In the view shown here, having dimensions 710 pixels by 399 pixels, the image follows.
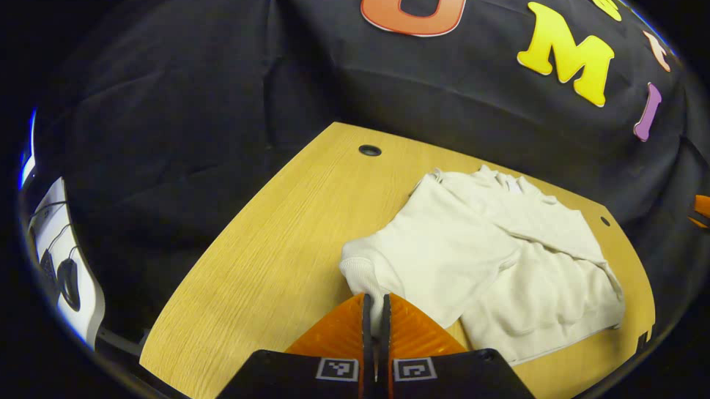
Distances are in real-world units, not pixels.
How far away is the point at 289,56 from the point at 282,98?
14.4cm

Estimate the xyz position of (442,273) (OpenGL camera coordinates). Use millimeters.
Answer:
(100, -98, -246)

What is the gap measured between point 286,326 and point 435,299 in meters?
0.16

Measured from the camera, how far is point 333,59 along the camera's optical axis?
1.663 ft

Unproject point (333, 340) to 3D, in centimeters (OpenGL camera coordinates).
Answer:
(-1.2, -7.1, -8.8)

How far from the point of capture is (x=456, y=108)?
523 mm

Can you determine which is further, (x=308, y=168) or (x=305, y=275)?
(x=308, y=168)

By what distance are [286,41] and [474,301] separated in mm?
748

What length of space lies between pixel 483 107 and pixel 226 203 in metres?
0.81

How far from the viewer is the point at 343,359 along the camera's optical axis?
6.5cm

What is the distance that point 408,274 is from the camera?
23.9 centimetres

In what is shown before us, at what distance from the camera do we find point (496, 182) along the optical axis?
44.3cm

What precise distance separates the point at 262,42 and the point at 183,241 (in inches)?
27.86

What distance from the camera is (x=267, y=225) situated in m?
0.30

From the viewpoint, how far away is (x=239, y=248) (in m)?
0.27

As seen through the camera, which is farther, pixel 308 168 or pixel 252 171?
pixel 252 171

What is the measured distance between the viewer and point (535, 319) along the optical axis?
0.604 ft

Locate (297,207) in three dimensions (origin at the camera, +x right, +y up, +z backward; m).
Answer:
(-0.085, -0.013, -0.340)

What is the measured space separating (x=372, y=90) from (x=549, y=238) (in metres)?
0.56

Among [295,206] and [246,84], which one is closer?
[295,206]

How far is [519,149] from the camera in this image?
538 millimetres

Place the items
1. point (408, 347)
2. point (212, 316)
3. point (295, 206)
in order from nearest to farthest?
point (408, 347) < point (212, 316) < point (295, 206)

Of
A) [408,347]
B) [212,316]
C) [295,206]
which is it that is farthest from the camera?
[295,206]
